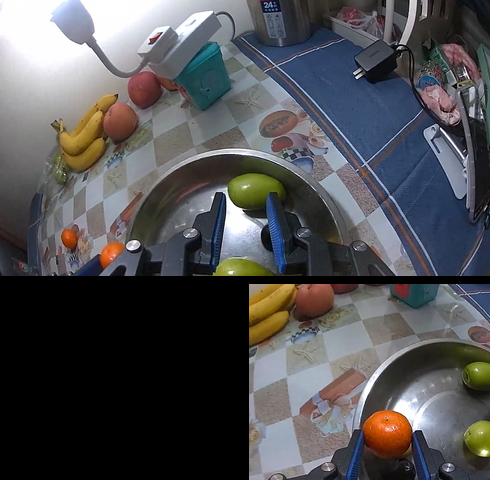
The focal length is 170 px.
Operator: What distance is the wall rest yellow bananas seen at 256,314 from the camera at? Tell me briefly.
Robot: Depth: 25 centimeters.
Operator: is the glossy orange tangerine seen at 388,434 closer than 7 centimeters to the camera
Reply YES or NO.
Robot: NO
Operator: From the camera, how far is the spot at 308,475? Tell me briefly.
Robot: Depth: 7 centimeters.
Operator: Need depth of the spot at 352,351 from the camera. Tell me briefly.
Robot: Close to 24 centimeters.
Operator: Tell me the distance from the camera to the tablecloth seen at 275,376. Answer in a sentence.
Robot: It's roughly 23 centimeters from the lens.
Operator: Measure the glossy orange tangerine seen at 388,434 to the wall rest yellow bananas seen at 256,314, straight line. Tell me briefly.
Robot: About 30 centimeters.
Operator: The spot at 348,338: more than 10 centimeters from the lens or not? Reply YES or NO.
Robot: YES
